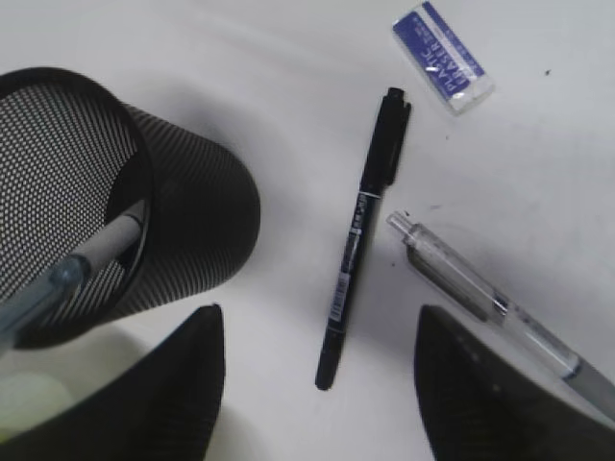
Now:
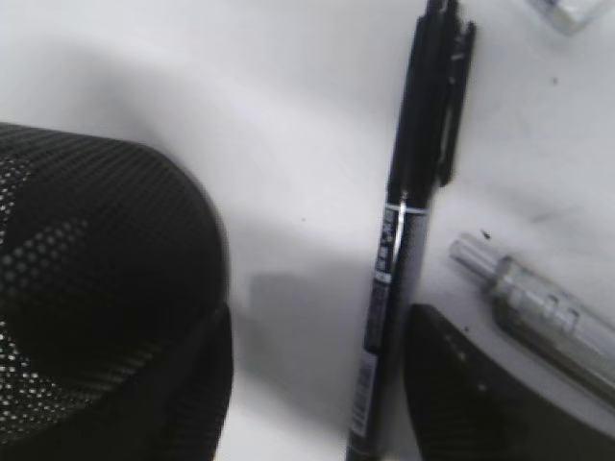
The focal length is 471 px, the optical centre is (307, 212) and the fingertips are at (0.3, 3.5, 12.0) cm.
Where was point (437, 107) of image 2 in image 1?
[389, 143]
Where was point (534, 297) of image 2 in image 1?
[427, 244]
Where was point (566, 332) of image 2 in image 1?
[441, 263]
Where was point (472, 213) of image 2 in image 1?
[401, 201]
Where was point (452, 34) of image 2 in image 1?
[399, 108]
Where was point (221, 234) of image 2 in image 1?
[259, 199]
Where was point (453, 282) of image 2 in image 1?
[388, 237]
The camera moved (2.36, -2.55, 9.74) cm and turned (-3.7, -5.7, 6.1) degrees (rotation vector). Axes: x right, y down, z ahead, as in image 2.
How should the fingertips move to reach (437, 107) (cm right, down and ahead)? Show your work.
Match in image 1: (389, 143)
Lens distortion: small
With the camera's turn undone = (389, 143) rotated by (3.7, 5.7, -6.1) degrees = (430, 99)
Shift in y = 99 - 107 = -8 px, too small to triangulate
Depth ≈ 11.1 cm
Right of the camera = (x - centre x) · depth / focal length = (437 - 307) · 11.1 / 471 = 3.1 cm
Down from the camera = (y - centre y) · depth / focal length = (107 - 212) · 11.1 / 471 = -2.5 cm
From the fingertips = (right, down, depth) - fingertips = (3.1, -2.5, 11.1) - (0.3, 3.5, 12.0) = (2.8, -6.0, -0.9) cm
Between the fingers? no
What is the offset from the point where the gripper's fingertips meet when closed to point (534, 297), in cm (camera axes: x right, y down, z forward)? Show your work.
Match in image 1: (427, 244)
Lens distortion: small
With the camera's turn undone = (427, 244) rotated by (3.7, 5.7, -6.1) degrees = (479, 198)
Shift in y = 198 - 297 = -99 px
Pixels from centre = 198 - 212 = -14 px
Depth = (focal length · move down - pixels from centre · move ahead) / shift = (471 · (-2.55) - (-14) · 9.74) / (-99) = (-1201.05 - (-136.36)) / (-99) = -1064.69 / (-99) = 10.8 cm
Right of the camera = (x - centre x) · depth / focal length = (534 - 307) · 10.8 / 471 = 5.2 cm
Down from the camera = (y - centre y) · depth / focal length = (297 - 212) · 10.8 / 471 = 1.9 cm
From the fingertips = (right, down, depth) - fingertips = (5.2, 1.9, 10.8) - (0.3, 3.5, 12.0) = (4.9, -1.6, -1.2) cm
Between the fingers? no
